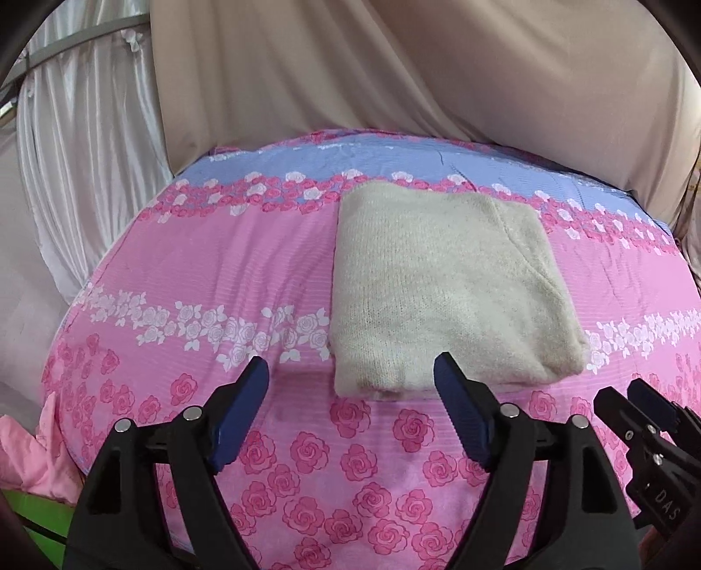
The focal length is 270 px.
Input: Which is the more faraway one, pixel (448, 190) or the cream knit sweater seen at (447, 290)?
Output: pixel (448, 190)
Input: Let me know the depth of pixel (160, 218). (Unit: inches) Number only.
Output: 17
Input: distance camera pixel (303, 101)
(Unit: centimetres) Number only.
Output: 53
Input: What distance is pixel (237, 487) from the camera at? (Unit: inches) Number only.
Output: 7
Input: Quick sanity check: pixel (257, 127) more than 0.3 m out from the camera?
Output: yes
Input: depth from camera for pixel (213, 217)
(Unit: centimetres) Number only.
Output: 40
